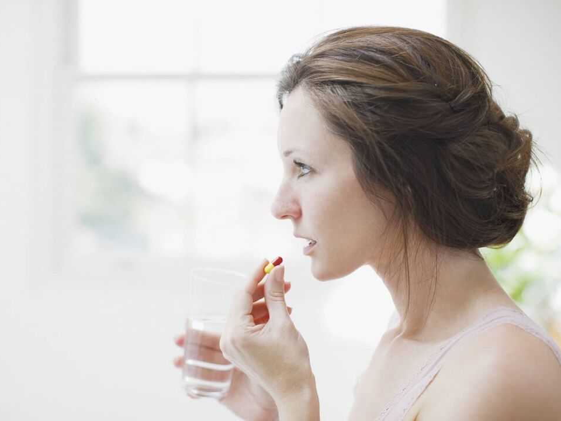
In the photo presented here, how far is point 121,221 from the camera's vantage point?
294 cm

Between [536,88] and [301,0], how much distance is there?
120cm

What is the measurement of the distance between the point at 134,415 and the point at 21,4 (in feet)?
6.85

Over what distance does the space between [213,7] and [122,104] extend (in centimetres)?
68

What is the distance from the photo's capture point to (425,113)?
83 cm

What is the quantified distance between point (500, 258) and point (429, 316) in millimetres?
1530

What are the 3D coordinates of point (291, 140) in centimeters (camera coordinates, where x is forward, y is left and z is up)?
(93, -2, 12)

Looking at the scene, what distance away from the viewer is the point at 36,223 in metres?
2.76

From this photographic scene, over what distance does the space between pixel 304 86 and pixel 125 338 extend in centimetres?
211

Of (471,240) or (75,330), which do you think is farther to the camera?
(75,330)

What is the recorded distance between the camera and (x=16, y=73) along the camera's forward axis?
2.73 metres

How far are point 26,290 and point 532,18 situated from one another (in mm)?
2770

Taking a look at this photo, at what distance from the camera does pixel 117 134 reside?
9.52ft

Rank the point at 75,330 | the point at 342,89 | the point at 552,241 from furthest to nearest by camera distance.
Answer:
the point at 75,330 > the point at 552,241 > the point at 342,89

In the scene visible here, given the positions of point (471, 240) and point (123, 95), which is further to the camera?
point (123, 95)

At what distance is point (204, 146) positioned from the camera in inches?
112

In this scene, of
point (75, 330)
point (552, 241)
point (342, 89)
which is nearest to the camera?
point (342, 89)

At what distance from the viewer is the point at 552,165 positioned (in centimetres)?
259

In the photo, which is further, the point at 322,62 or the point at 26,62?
the point at 26,62

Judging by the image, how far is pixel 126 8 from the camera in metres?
2.85

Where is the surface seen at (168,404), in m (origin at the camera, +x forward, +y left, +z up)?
(2.69, 0.54, -0.94)

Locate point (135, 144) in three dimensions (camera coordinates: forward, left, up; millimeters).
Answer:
(2904, 759, 344)

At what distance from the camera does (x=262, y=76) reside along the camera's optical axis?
2809 millimetres
